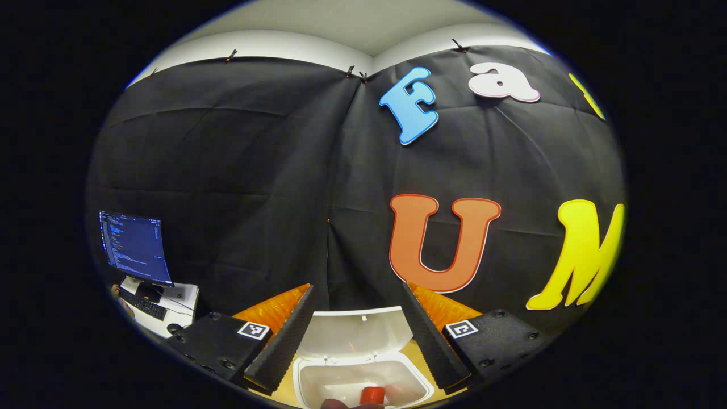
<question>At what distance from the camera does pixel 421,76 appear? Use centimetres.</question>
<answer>46.6 cm</answer>
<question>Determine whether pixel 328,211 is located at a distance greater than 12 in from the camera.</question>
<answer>Yep</answer>
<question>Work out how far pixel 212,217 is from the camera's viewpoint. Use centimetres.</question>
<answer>48.4 cm</answer>
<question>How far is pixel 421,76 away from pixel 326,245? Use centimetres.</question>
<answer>83.4 cm</answer>
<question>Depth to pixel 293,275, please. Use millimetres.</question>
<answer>638 mm</answer>
